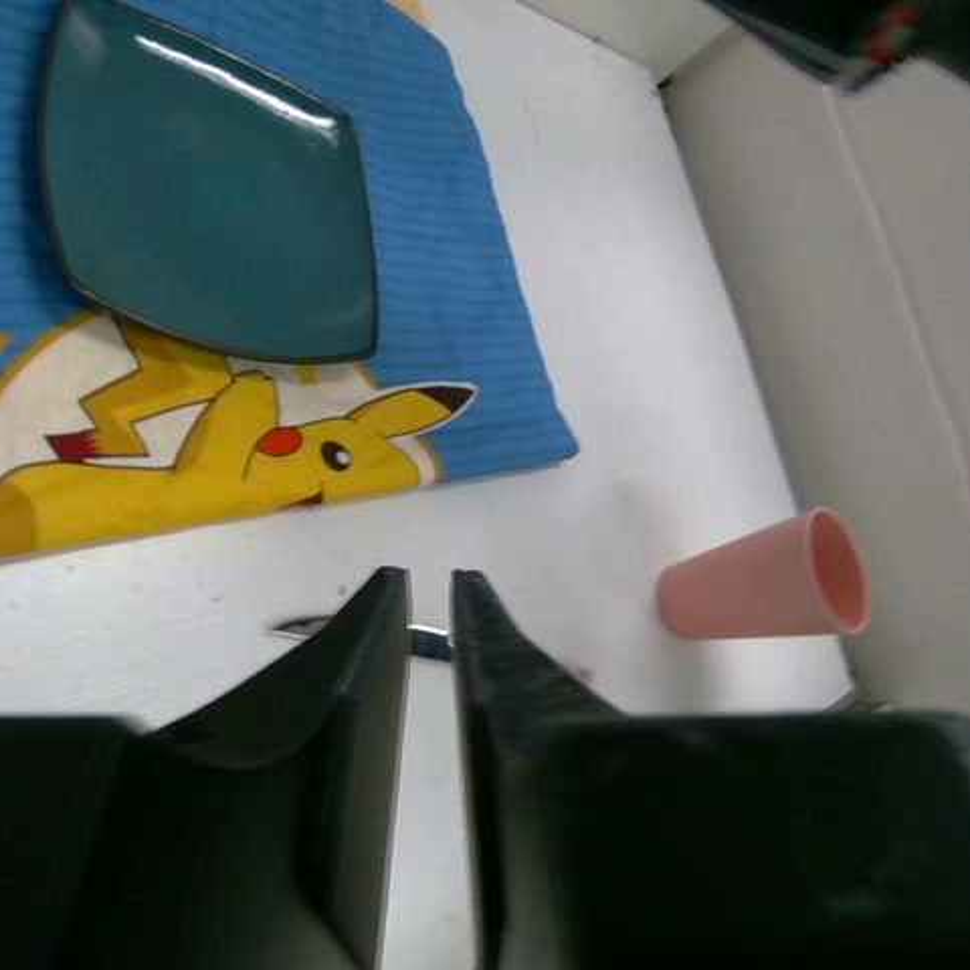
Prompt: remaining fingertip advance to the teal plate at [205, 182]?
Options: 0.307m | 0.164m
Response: 0.307m

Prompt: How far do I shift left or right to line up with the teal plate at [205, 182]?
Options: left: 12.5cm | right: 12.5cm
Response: left: 12.5cm

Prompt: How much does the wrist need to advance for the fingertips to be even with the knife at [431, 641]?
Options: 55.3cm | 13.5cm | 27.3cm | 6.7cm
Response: 13.5cm

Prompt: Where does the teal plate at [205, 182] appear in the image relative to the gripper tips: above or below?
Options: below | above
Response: above

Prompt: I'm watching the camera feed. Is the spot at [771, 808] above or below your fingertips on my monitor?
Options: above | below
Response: below

